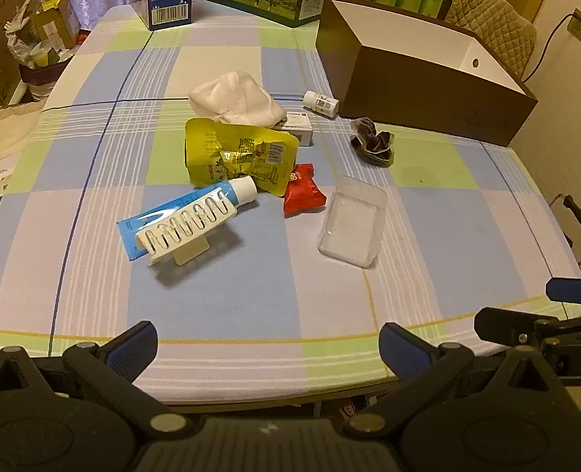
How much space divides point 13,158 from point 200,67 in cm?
36.6

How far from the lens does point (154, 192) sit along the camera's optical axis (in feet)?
1.119

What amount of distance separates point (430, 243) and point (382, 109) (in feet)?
0.707

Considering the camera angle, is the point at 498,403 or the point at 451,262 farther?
the point at 451,262

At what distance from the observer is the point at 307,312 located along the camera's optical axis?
0.294 m

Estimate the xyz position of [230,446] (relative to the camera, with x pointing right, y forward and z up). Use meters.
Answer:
(-0.010, 0.053, -0.038)

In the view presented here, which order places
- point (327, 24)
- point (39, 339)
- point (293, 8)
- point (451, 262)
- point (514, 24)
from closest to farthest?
point (39, 339) → point (451, 262) → point (327, 24) → point (293, 8) → point (514, 24)

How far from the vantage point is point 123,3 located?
1.223 m

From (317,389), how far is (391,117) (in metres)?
0.392

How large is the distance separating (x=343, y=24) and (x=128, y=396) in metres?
0.515

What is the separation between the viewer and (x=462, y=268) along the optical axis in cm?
35.1

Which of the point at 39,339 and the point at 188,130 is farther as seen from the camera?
the point at 188,130

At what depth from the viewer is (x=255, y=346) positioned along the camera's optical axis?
0.269 m

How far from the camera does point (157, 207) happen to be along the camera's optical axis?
0.321m

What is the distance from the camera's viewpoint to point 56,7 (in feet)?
2.356

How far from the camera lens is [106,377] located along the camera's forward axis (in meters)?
0.071

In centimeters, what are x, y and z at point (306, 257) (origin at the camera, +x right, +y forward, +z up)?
(1.6, 32.6, -2.1)
